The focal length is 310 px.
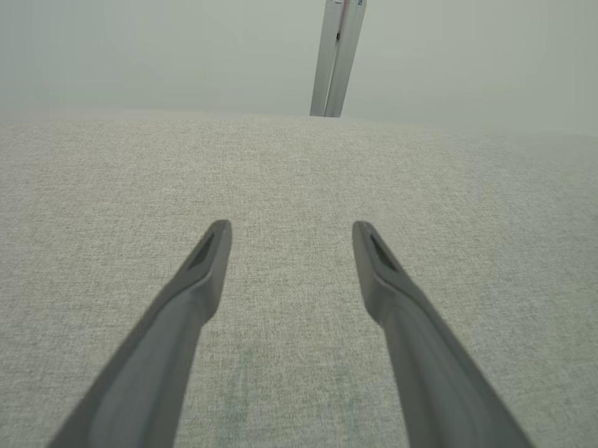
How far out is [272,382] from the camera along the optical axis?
14.5cm

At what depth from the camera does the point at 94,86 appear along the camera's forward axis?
57.7 cm

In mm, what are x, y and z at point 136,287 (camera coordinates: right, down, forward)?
(-92, 36, 168)

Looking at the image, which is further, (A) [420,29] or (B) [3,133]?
(A) [420,29]

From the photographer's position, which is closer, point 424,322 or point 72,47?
point 424,322

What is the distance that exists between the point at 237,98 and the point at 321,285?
56.5 cm

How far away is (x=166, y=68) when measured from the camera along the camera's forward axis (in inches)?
22.67

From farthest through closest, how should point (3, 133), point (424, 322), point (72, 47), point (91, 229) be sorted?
point (72, 47)
point (3, 133)
point (91, 229)
point (424, 322)

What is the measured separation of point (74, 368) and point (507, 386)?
0.704ft

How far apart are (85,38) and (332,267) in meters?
0.650

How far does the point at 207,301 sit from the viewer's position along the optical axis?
3.13 inches

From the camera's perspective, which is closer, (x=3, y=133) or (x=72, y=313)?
(x=72, y=313)

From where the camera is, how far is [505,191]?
11.34 inches

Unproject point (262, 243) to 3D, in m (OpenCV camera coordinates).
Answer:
(-0.024, 0.013, 0.202)

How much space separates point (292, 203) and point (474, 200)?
161mm

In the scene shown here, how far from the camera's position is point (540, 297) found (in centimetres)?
20.2

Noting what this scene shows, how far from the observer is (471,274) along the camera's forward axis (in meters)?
0.207

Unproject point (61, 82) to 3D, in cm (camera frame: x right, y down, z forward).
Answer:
(-47.9, -28.7, 56.3)

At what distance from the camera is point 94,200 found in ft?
0.697

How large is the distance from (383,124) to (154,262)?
32.7 centimetres

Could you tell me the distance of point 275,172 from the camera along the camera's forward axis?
265mm

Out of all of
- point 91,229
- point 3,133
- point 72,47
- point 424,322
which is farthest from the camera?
point 72,47

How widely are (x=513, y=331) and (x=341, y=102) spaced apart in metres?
0.603
